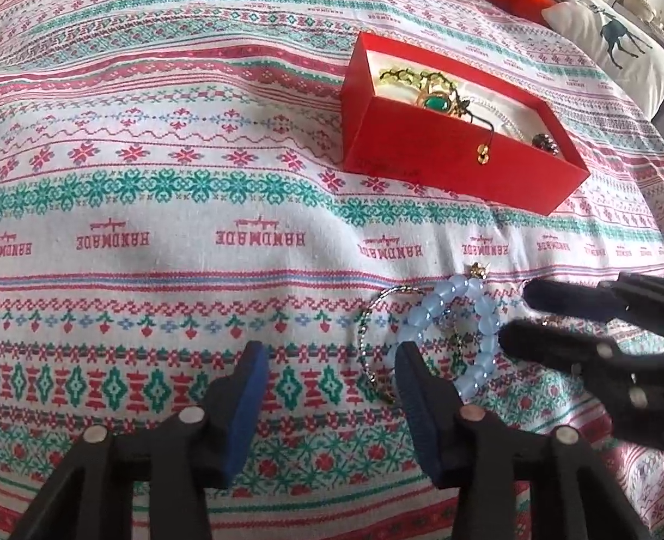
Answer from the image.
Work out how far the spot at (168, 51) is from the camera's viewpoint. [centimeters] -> That's 19.9 centimeters.
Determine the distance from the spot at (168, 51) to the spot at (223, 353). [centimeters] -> Best guess: 23.3 centimeters.
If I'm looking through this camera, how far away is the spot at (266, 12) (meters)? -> Maybe 0.246 meters.
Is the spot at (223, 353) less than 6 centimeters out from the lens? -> No.
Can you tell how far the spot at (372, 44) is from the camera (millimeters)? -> The spot at (372, 44) sits about 199 millimeters away.
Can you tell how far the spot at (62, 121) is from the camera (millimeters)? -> Its depth is about 134 millimeters.
